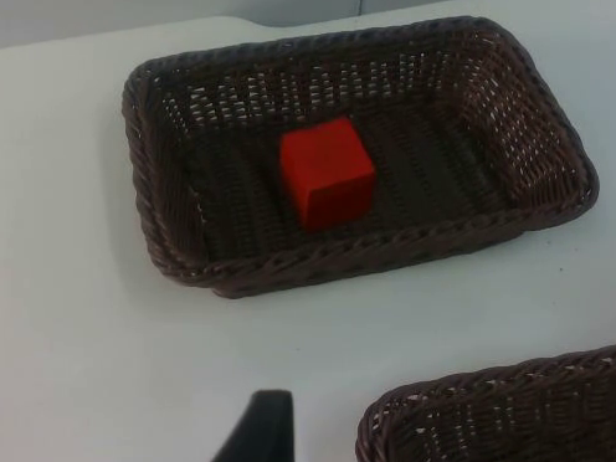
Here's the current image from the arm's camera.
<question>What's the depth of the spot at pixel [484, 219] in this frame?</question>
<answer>0.475m.</answer>
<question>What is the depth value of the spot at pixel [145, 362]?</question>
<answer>0.484m.</answer>
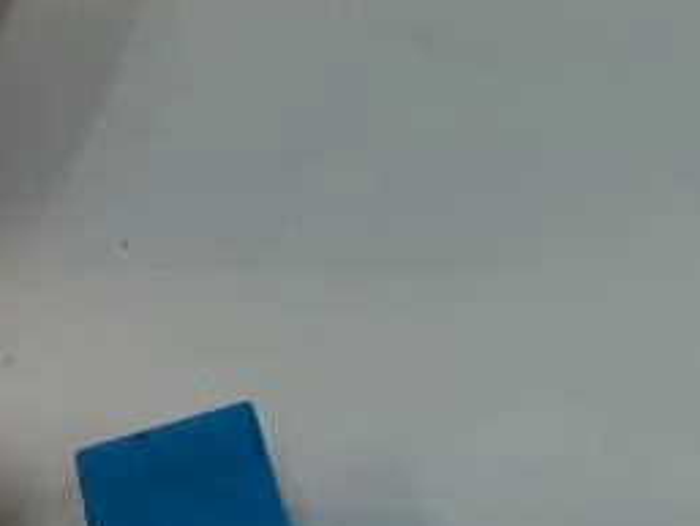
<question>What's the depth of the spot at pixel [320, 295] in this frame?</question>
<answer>0.543m.</answer>
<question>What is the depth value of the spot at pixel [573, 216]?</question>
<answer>0.552m.</answer>
